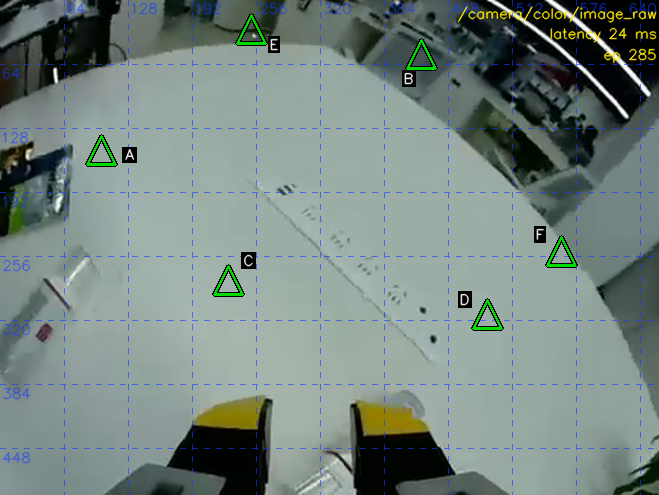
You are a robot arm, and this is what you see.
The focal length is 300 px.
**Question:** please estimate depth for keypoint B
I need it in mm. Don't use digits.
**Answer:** one thousand two hundred eighty-six millimetres

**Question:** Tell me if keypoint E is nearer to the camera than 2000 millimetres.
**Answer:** no

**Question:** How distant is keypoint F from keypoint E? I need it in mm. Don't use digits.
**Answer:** three thousand seven hundred eighty-six millimetres

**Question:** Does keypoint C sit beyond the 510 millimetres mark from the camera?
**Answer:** no

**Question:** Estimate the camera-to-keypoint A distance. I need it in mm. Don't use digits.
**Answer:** two hundred seventy-four millimetres

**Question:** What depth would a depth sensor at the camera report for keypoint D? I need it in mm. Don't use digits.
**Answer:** three hundred forty-five millimetres

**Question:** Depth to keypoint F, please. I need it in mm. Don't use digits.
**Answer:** five hundred ninety-four millimetres

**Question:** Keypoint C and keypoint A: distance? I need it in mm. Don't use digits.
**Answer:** two hundred forty millimetres

